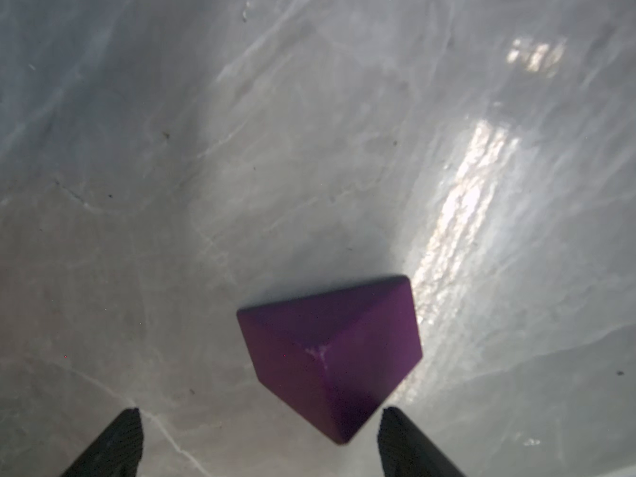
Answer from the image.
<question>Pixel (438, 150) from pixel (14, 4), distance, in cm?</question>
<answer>13.0cm</answer>
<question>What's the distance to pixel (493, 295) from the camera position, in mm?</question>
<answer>108mm</answer>
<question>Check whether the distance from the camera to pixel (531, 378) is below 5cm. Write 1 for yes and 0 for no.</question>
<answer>0</answer>
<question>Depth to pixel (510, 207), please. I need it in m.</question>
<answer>0.101m</answer>
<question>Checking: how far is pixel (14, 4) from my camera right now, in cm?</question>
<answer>8.2cm</answer>
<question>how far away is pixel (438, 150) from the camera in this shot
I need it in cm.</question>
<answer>9.6cm</answer>
